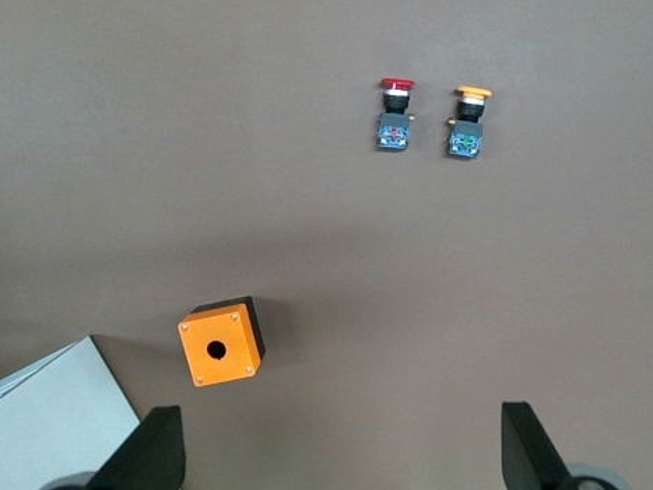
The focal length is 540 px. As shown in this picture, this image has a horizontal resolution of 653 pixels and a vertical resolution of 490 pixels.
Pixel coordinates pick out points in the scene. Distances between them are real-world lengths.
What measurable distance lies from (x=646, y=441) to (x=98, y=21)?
84.4cm

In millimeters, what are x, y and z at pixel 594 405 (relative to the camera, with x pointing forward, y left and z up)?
(665, -340, -204)

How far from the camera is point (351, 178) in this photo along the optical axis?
637mm

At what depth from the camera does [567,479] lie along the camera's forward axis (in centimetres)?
11.1

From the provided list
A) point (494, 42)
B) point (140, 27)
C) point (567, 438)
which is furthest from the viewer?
point (567, 438)

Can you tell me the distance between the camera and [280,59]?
0.62m

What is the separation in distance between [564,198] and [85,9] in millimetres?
596

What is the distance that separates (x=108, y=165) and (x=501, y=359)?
532 millimetres

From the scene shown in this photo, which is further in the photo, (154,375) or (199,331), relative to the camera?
(154,375)

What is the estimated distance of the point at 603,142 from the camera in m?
0.60

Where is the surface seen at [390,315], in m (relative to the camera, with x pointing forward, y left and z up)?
(0.667, -0.080, -0.086)

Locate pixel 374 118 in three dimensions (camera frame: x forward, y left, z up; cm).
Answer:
(62.0, -5.6, 14.7)

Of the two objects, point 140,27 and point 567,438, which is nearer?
point 140,27

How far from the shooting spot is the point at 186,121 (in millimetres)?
644

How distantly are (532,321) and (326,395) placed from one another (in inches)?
10.75

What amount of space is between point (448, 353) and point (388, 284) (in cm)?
11.6

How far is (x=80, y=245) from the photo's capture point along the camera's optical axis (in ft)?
2.25

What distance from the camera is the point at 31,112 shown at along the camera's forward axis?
0.66 meters

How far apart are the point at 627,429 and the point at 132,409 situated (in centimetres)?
63.1

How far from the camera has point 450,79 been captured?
602 mm

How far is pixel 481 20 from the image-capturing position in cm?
58.4

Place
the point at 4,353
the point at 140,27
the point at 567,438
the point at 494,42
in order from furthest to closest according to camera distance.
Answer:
the point at 4,353
the point at 567,438
the point at 140,27
the point at 494,42
